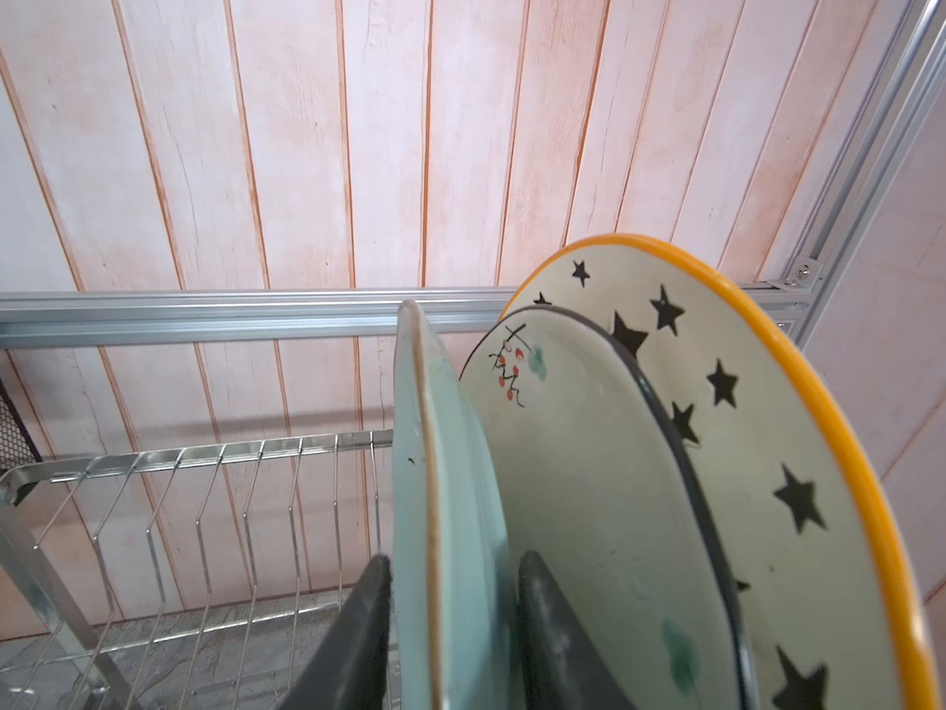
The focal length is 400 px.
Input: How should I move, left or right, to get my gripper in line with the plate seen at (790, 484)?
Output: right
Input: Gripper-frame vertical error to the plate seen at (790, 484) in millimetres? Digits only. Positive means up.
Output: 25
